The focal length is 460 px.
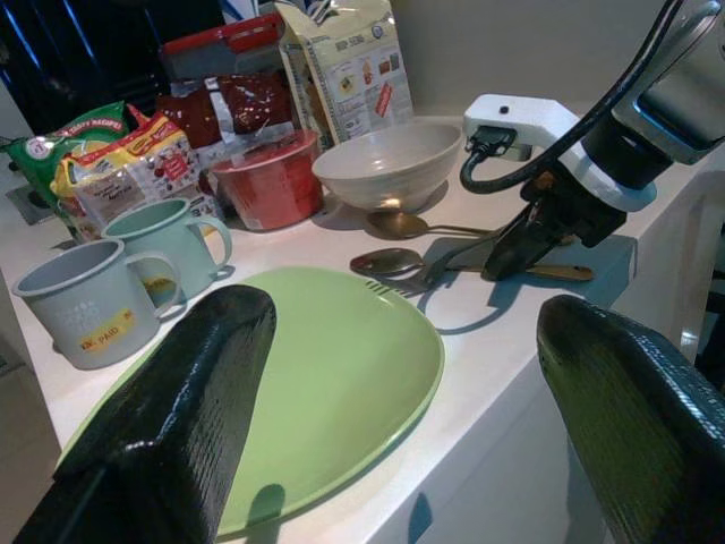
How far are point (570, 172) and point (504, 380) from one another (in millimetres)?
123

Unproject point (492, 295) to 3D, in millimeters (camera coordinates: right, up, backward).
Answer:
(88, -18, -326)

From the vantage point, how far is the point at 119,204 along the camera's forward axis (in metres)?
0.482

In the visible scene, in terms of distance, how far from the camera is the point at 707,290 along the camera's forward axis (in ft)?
1.935

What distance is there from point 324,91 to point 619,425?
20.99 inches

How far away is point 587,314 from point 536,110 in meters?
0.211

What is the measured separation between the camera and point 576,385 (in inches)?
3.33

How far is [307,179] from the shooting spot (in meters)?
0.510

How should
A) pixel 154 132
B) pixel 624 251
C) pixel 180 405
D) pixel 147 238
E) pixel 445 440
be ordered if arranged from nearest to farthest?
1. pixel 180 405
2. pixel 445 440
3. pixel 624 251
4. pixel 147 238
5. pixel 154 132

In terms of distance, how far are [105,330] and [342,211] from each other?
0.883 feet

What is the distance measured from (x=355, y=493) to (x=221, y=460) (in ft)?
0.538

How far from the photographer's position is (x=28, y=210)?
868mm

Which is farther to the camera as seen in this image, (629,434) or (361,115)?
(361,115)

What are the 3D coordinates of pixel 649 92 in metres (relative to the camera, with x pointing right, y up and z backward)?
(0.136, 0.085, -0.221)

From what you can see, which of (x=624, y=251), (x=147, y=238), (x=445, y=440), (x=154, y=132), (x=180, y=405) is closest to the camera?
(x=180, y=405)

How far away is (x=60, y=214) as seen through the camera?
53.0 centimetres

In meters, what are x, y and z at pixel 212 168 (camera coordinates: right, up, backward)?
(-0.173, 0.113, -0.512)

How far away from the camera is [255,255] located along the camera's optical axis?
18.81 inches

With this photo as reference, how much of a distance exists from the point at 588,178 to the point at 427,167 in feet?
0.604

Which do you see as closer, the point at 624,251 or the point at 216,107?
the point at 624,251

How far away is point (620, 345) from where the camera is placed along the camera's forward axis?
0.239ft

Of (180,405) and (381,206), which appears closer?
(180,405)

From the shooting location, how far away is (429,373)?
0.256 m
